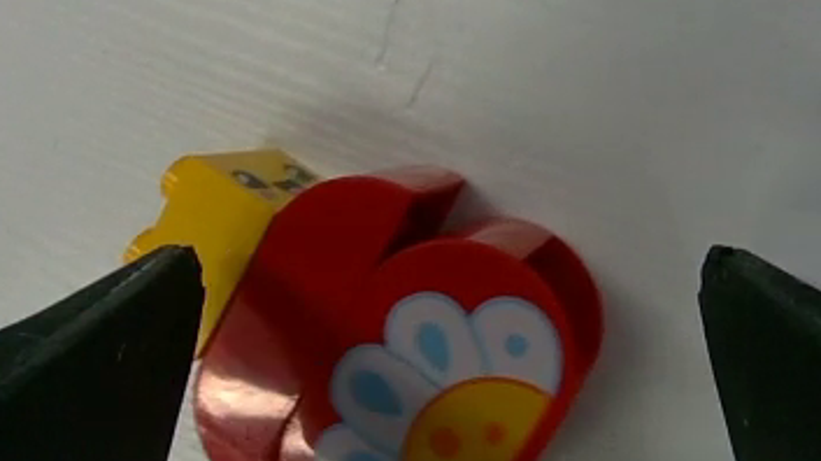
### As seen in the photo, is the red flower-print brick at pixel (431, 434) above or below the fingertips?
Below

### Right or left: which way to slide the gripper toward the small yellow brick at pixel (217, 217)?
Left

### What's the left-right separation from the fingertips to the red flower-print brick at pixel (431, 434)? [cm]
0.2 centimetres to the left

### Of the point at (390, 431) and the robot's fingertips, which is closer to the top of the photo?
The robot's fingertips

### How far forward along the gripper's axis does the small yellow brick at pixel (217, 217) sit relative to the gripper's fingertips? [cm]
1.3 centimetres

